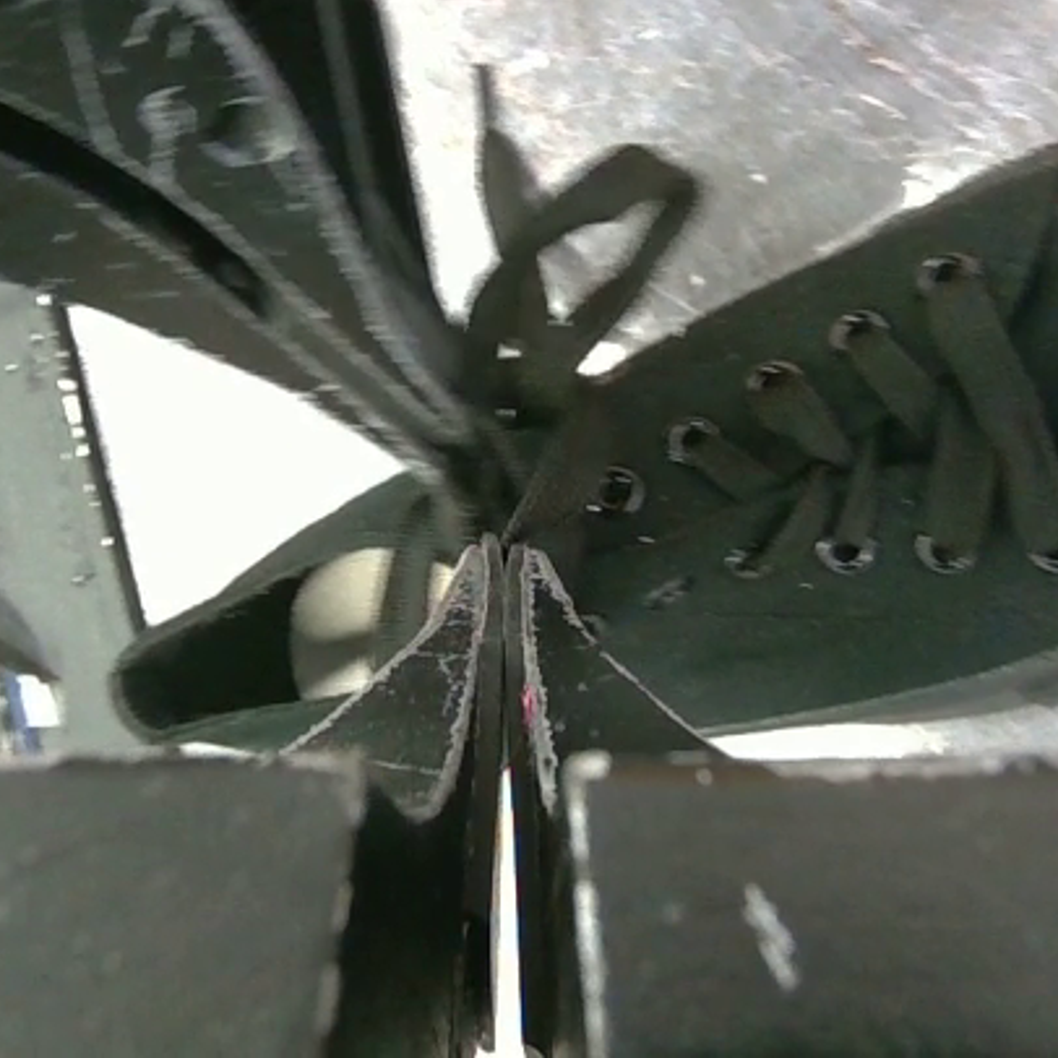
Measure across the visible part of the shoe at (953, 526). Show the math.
True size ≈ 8.7 cm
Opposite edges: (902, 214), (983, 710)
Apparent size = √((983 − 902)² + (710 − 214)²) = 503 px
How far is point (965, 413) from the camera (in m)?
0.158
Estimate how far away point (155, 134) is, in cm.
10.4
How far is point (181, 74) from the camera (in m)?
0.098
